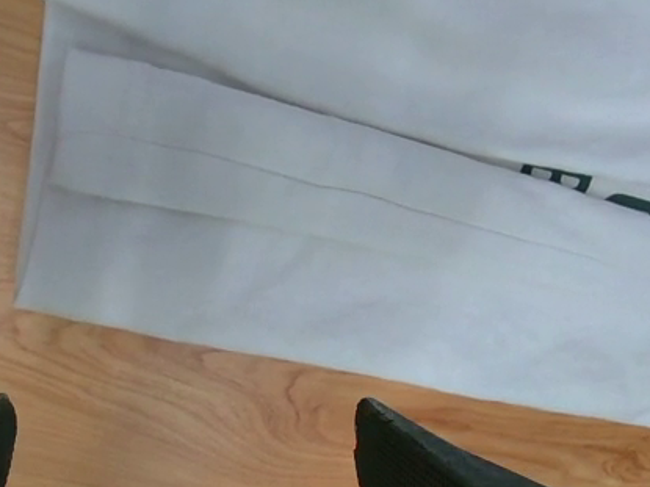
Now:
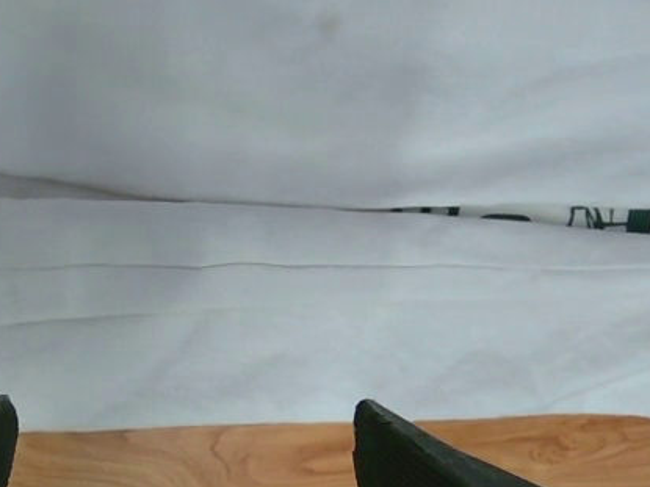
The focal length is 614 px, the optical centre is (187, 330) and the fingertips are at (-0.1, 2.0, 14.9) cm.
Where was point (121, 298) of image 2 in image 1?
[234, 199]
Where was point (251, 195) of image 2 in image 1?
[385, 120]
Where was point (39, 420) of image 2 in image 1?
[125, 316]
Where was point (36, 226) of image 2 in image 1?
[169, 98]
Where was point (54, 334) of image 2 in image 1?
[157, 225]
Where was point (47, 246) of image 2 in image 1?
[173, 124]
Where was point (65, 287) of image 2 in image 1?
[180, 173]
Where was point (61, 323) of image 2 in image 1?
[168, 213]
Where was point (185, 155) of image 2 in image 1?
[330, 62]
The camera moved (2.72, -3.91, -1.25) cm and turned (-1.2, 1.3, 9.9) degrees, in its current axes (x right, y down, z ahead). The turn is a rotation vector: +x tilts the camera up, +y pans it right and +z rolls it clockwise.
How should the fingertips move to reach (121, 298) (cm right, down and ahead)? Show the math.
Match in image 1: (234, 199)
Lens distortion: small
With the camera's turn undone = (234, 199) rotated by (1.2, -1.3, -9.9) degrees = (196, 181)
Shift in y = 181 - 298 = -117 px
Pixels from centre = 181 - 330 = -149 px
Depth = (focal length * move down - pixels from centre * move ahead) / shift = (614 * (-3.91) - (-149) * (-1.25)) / (-117) = (-2400.74 - 186.25) / (-117) = -2586.99 / (-117) = 22.1 cm
Right of the camera = (x - centre x) * depth / focal length = (121 - 187) * 22.1 / 614 = -2.4 cm
Down from the camera = (y - centre y) * depth / focal length = (298 - 330) * 22.1 / 614 = -1.2 cm
From the fingertips = (right, down, depth) - fingertips = (-2.4, -1.2, 22.1) - (-0.1, 2.0, 14.9) = (-2.3, -3.2, 7.2) cm
If I closed now, would that point be between the fingertips? no
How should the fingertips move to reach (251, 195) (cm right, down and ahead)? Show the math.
Match in image 1: (385, 120)
Lens distortion: small
With the camera's turn undone = (385, 120) rotated by (1.2, -1.3, -9.9) degrees = (331, 77)
Shift in y = 77 - 195 = -118 px
Pixels from centre = 77 - 330 = -253 px
Depth = (focal length * move down - pixels from centre * move ahead) / shift = (614 * (-3.91) - (-253) * (-1.25)) / (-118) = (-2400.74 - 316.25) / (-118) = -2716.99 / (-118) = 23.0 cm
Right of the camera = (x - centre x) * depth / focal length = (251 - 187) * 23.0 / 614 = 2.4 cm
Down from the camera = (y - centre y) * depth / focal length = (195 - 330) * 23.0 / 614 = -5.1 cm
From the fingertips = (right, down, depth) - fingertips = (2.4, -5.1, 23.0) - (-0.1, 2.0, 14.9) = (2.5, -7.1, 8.1) cm
If I closed now, would that point be between the fingertips? no
